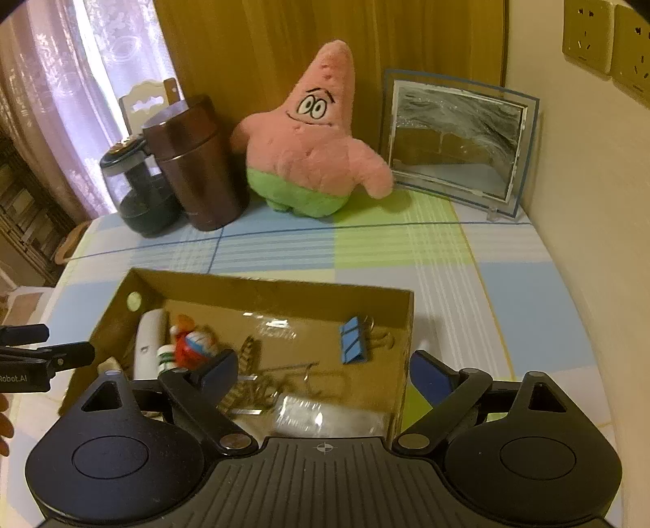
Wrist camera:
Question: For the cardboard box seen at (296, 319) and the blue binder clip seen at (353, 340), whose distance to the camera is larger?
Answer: Checking the cardboard box seen at (296, 319) against the blue binder clip seen at (353, 340), the farther from the camera turns out to be the cardboard box.

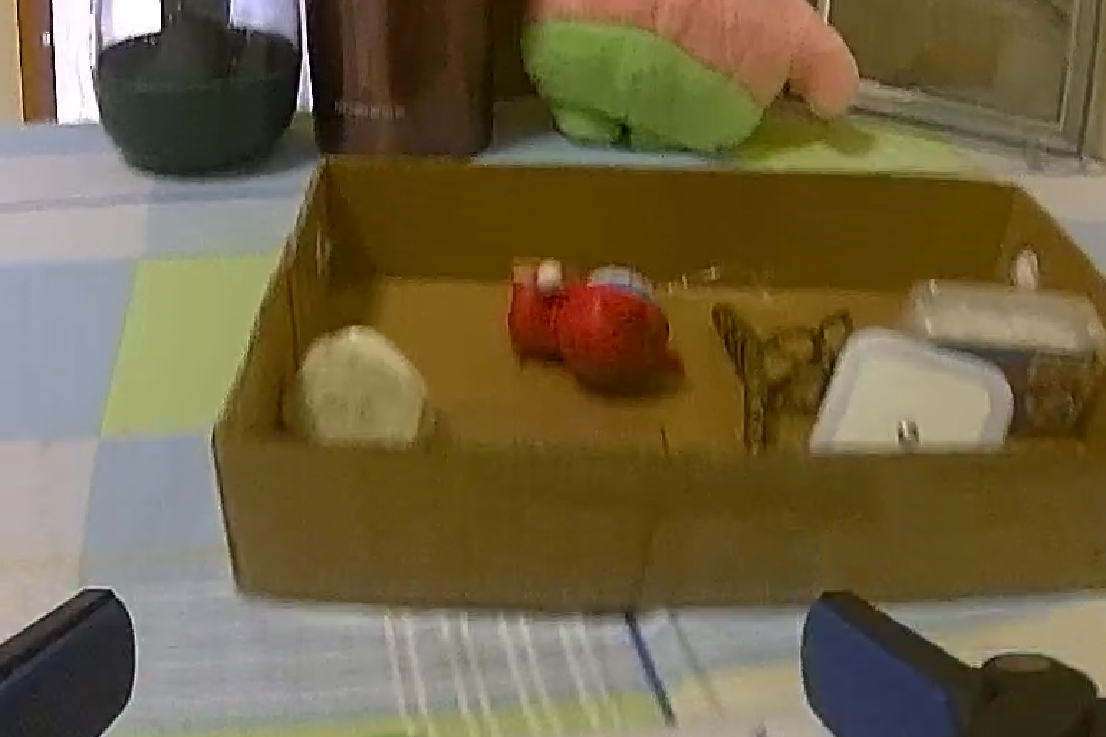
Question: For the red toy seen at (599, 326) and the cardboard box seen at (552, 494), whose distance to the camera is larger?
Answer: Checking the red toy seen at (599, 326) against the cardboard box seen at (552, 494), the farther from the camera turns out to be the red toy.

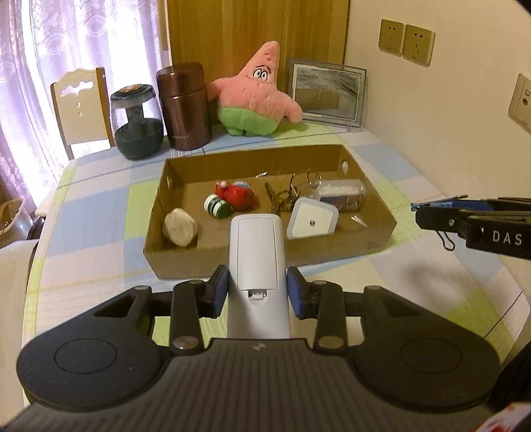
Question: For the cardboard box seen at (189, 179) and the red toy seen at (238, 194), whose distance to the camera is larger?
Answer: Checking the cardboard box seen at (189, 179) against the red toy seen at (238, 194), the farther from the camera turns out to be the cardboard box.

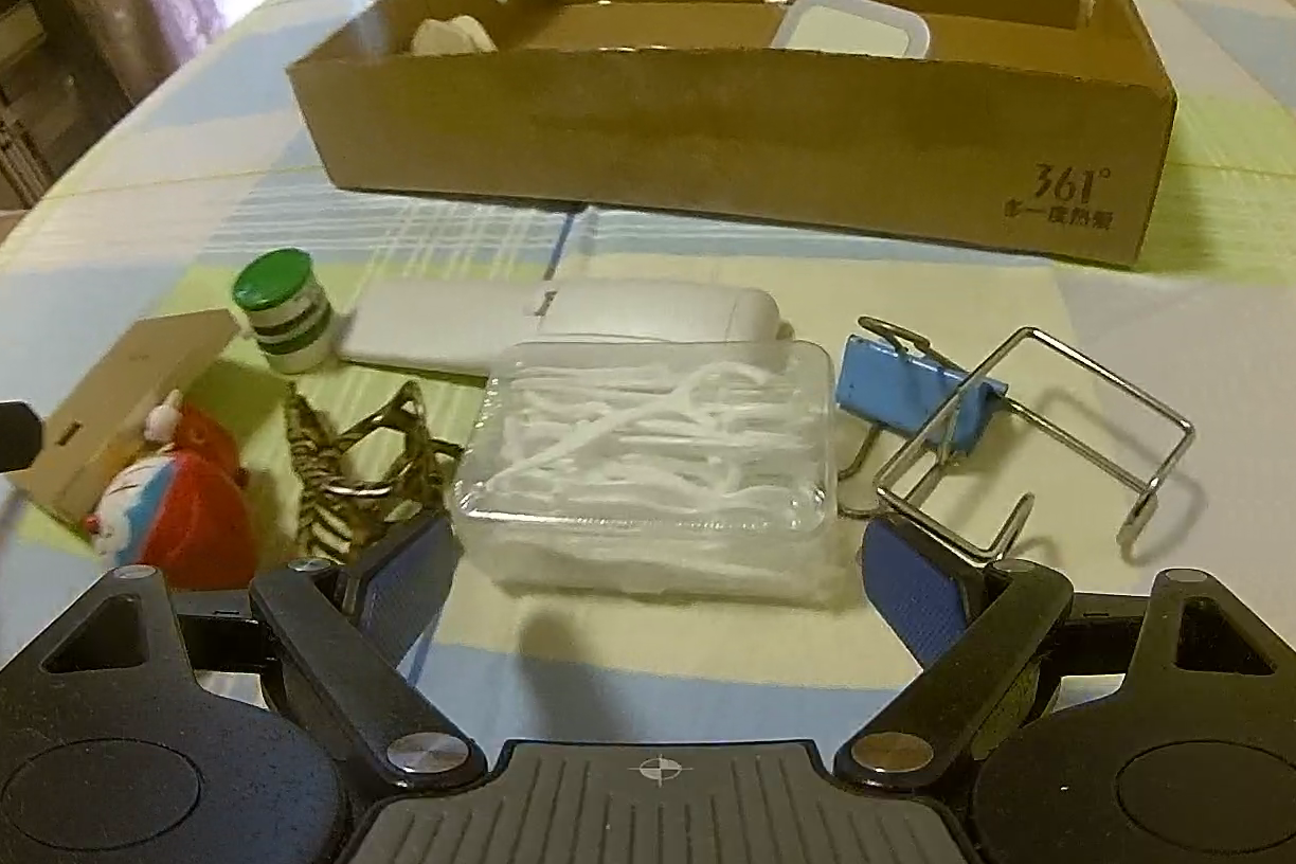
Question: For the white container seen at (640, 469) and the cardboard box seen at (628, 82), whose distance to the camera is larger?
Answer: Checking the white container seen at (640, 469) against the cardboard box seen at (628, 82), the farther from the camera turns out to be the cardboard box.

